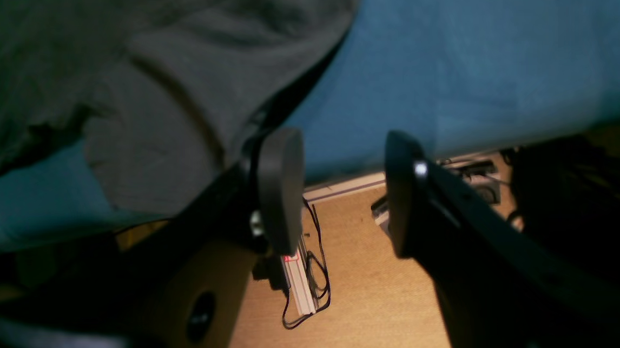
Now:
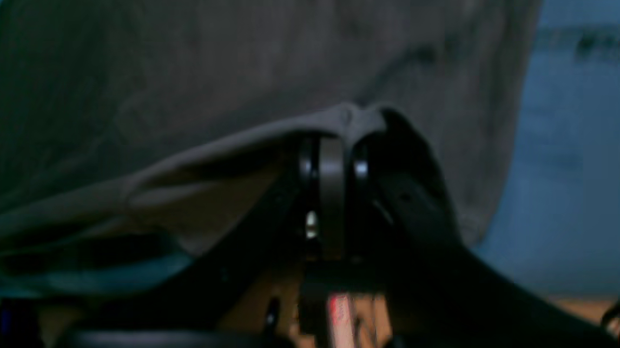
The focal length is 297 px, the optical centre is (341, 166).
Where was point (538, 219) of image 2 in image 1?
[415, 101]
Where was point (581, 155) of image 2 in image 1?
[446, 42]
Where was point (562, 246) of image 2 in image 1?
[434, 121]
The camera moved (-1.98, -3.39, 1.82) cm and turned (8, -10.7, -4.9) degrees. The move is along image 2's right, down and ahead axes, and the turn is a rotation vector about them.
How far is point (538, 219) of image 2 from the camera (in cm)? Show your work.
In image 1: (415, 101)
Lens distortion: small
Without the rotation = (415, 101) rotated by (-8, 10.7, 4.9) degrees = (479, 150)
Disparity in y = 150 - 219 = -69 px
Pixels from centre = 150 - 166 = -16 px
Depth = (focal length * move down - pixels from centre * move ahead) / disparity = (297 * (-3.39) - (-16) * 1.82) / (-69) = (-1006.83 - (-29.12)) / (-69) = -977.71 / (-69) = 14.2 cm
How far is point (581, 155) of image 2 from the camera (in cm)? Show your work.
In image 1: (446, 42)
Lens distortion: small
Without the rotation = (446, 42) rotated by (-8, 10.7, 4.9) degrees = (516, 92)
Disparity in x = 516 - 581 = -65 px
Pixels from centre = 516 - 341 = 175 px
Depth = (focal length * move right - pixels from centre * move ahead) / disparity = (297 * (-1.98) - 175 * 1.82) / (-65) = (-588.06 - 318.5) / (-65) = -906.56 / (-65) = 13.9 cm
